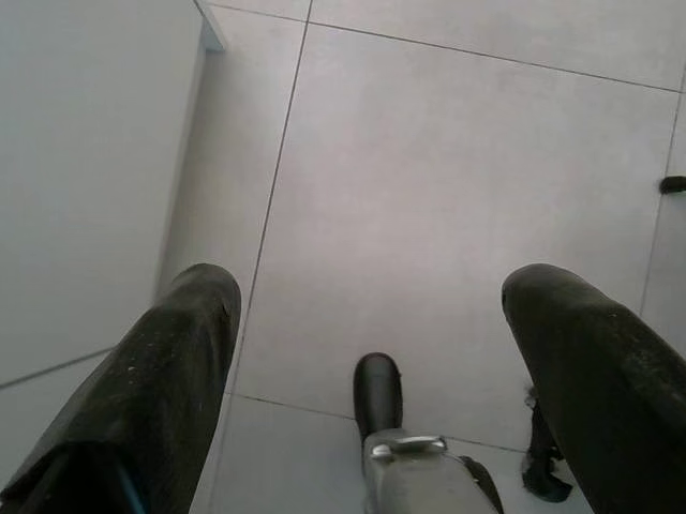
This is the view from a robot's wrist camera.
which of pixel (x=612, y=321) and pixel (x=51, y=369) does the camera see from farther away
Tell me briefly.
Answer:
Ranking pixel (x=612, y=321) and pixel (x=51, y=369) by depth, the farther comes out as pixel (x=51, y=369).
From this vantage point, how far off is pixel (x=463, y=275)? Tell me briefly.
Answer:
Seen from the camera, pixel (x=463, y=275) lies at a depth of 25.9 inches.
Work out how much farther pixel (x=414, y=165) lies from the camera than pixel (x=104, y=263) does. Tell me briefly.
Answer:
With pixel (x=104, y=263) set to zero depth, pixel (x=414, y=165) sits at 7.7 inches.
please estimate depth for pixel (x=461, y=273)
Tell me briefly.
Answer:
Seen from the camera, pixel (x=461, y=273) lies at a depth of 25.9 inches.
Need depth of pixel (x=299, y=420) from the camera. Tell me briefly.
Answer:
Along the camera's viewing axis, pixel (x=299, y=420) is 25.8 inches out.
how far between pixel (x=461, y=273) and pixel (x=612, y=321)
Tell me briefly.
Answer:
The real-world distance between pixel (x=461, y=273) and pixel (x=612, y=321) is approximately 23.6 inches.
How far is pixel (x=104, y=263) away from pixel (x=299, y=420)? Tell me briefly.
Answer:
Pixel (x=299, y=420) lies at a distance from pixel (x=104, y=263) of about 14.1 inches.
